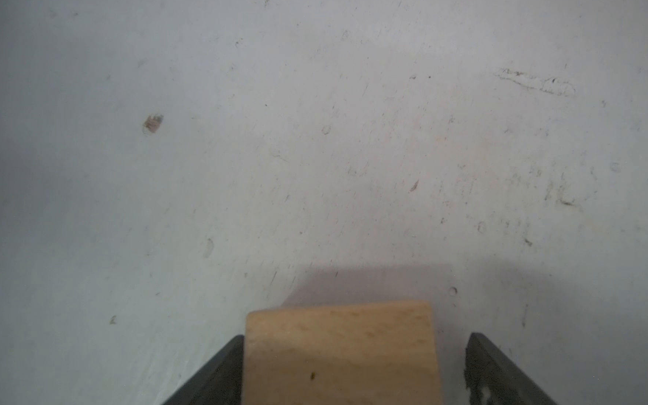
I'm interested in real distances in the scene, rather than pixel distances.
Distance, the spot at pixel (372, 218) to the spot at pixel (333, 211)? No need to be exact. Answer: 2 centimeters
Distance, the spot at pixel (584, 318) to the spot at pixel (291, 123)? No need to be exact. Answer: 15 centimeters
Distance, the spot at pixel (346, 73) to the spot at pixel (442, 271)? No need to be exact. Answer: 11 centimeters
